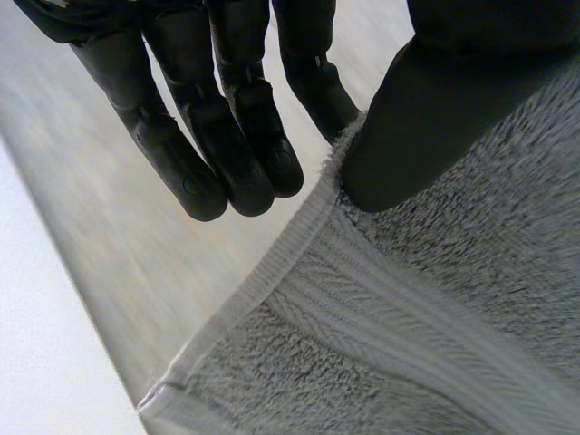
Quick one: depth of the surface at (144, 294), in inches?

22.9 inches.

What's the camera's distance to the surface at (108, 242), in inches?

23.6 inches.

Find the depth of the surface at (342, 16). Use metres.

0.654 metres.

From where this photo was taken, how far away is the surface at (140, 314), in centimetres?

57.8 centimetres.

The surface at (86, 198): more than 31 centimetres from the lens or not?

Yes.

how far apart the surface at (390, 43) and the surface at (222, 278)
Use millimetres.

515 millimetres.

